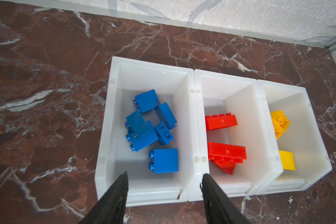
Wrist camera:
the containers @ <195, 85> sideways distance from gripper ... 0.048 metres right.
TCP to the containers @ <195, 85> along tool axis ... 0.128 metres.
